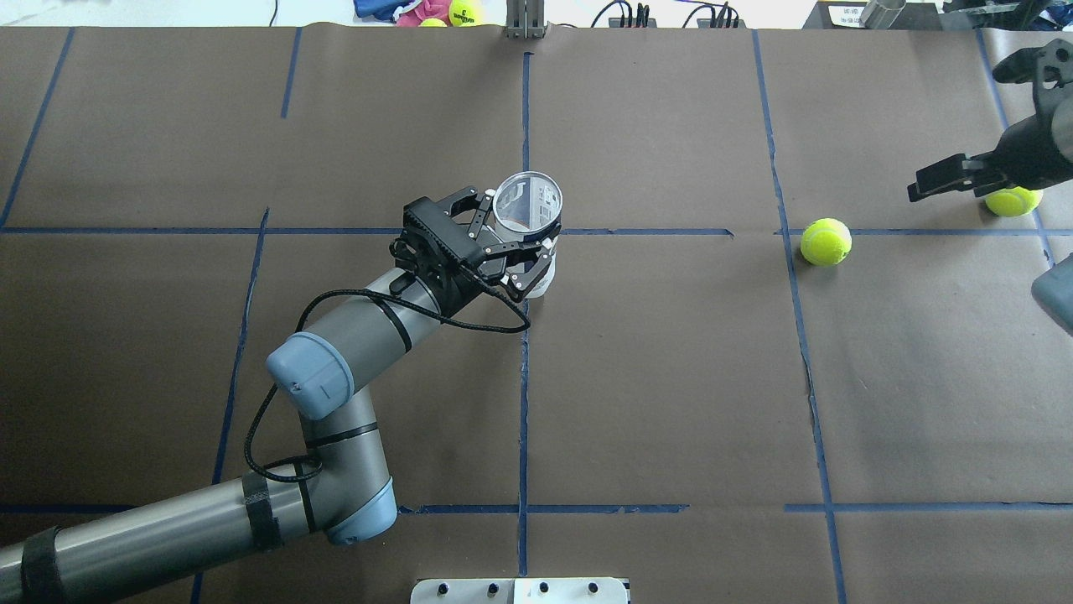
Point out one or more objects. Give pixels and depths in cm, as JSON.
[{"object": "aluminium frame post", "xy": [525, 18], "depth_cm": 99.1}, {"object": "pink and blue cloth pile", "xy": [399, 13], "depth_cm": 115.9}]
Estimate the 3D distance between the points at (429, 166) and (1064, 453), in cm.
98.8
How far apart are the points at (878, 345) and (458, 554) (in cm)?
64.6
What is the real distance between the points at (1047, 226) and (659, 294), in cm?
61.7
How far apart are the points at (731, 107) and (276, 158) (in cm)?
75.0
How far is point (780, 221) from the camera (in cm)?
90.2
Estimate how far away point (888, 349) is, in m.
0.833
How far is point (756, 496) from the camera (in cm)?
76.4
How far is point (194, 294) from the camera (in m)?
0.855
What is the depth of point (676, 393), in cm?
81.3
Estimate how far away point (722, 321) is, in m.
0.851
